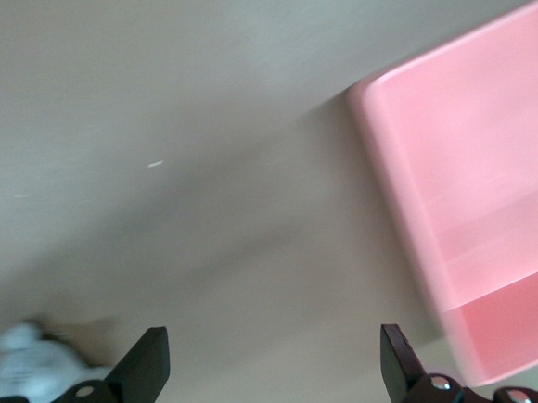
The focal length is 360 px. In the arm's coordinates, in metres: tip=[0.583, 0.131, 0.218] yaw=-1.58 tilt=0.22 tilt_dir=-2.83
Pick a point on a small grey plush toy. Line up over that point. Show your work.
Small grey plush toy: pixel (40, 368)
Spot straight below the gripper: (271, 190)
Gap right in the picture: about -0.258 m
Gap up in the picture: about -0.187 m
Picture right, in the arm's axes = (cos(yaw), sin(yaw)) = (cos(-1.58), sin(-1.58)) = (-0.009, -1.000)
Picture up, in the arm's axes = (-sin(yaw), cos(yaw)) = (1.000, -0.009)
Move = gap right * picture right + gap up * picture up = -0.258 * (-0.009, -1.000) + (-0.187) * (1.000, -0.009) = (-0.185, 0.260) m
Goal = tip + move = (0.583, 0.131) + (-0.185, 0.260) = (0.398, 0.391) m
Length of the move = sqrt((-0.185)^2 + 0.260^2) = 0.319 m
Lined up before moving (within 0.02 m)? 0.319 >= 0.02, so no
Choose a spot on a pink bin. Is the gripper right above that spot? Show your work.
Pink bin: pixel (477, 127)
Spot straight below the gripper: (271, 190)
Gap right in the picture: about 0.214 m
Gap up in the picture: about 0.061 m
Picture right, in the arm's axes = (cos(yaw), sin(yaw)) = (cos(-1.58), sin(-1.58)) = (-0.009, -1.000)
Picture up, in the arm's axes = (-sin(yaw), cos(yaw)) = (1.000, -0.009)
Move = gap right * picture right + gap up * picture up = 0.214 * (-0.009, -1.000) + 0.061 * (1.000, -0.009) = (0.059, -0.215) m
Goal = tip + move = (0.583, 0.131) + (0.059, -0.215) = (0.642, -0.084) m
Length of the move = sqrt(0.059^2 + (-0.215)^2) = 0.223 m
Lined up (within 0.02 m)? 0.223 >= 0.02, so no
